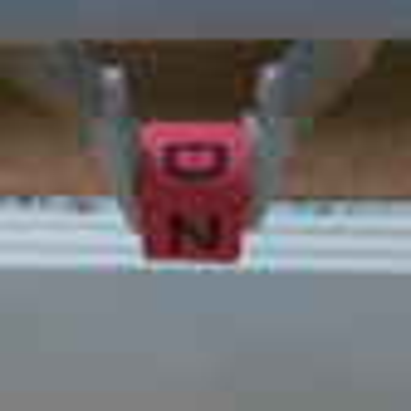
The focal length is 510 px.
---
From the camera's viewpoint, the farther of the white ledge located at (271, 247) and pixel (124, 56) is pixel (124, 56).
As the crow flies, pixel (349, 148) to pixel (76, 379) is 231 millimeters.
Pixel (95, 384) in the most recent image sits 198 millimeters from the camera.
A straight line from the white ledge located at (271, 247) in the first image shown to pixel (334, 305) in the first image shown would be 48 millimeters long.
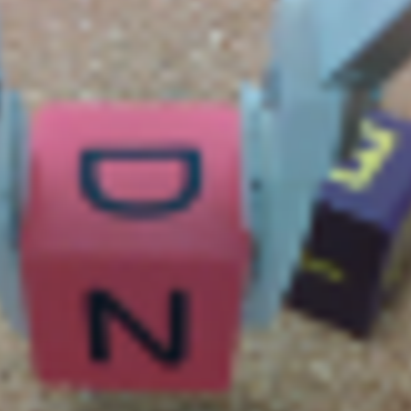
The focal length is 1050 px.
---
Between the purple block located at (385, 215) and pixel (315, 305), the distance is 33 millimeters.
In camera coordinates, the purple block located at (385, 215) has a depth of 225 millimeters.
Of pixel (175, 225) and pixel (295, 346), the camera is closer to pixel (175, 225).
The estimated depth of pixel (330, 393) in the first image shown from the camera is 194 millimeters.
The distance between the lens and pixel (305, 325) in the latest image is 248 millimeters.
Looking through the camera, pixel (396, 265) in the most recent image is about 243 millimeters away.
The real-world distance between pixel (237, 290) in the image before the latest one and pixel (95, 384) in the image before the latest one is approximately 76 millimeters.
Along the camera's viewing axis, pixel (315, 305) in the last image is 247 millimeters out.
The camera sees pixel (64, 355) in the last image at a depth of 207 millimeters.
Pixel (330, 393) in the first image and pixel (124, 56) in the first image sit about 404 millimeters from each other.
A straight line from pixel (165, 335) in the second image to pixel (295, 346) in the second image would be 51 millimeters long.
